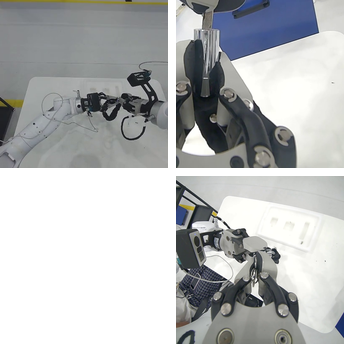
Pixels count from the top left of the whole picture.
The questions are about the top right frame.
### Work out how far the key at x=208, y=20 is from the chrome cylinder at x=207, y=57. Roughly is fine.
approximately 1 inch

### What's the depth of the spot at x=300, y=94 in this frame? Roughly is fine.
approximately 18 inches

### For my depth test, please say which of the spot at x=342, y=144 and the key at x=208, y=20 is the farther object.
the spot at x=342, y=144

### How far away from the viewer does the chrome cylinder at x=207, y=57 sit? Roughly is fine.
approximately 4 inches

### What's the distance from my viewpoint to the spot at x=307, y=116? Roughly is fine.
approximately 16 inches

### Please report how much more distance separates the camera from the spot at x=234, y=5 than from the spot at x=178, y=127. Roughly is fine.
approximately 1 inch

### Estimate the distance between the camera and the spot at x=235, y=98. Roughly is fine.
approximately 4 inches

